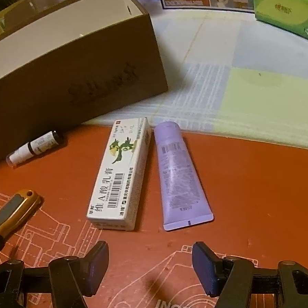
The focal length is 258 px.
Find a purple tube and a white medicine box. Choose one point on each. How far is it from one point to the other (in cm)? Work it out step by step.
Purple tube: at (179, 174), depth: about 24.2 cm
White medicine box: at (120, 174), depth: about 24.7 cm
Difference across the image: about 5.6 cm
Depth difference = 24.7 - 24.2 = 0.5 cm
Distance = sqrt(difference across the image^2 + depth difference^2) = sqrt(5.6^2 + 0.5^2) = 5.6 cm
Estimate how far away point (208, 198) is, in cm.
24.0
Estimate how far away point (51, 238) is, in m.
0.256
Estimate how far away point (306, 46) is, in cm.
32.6
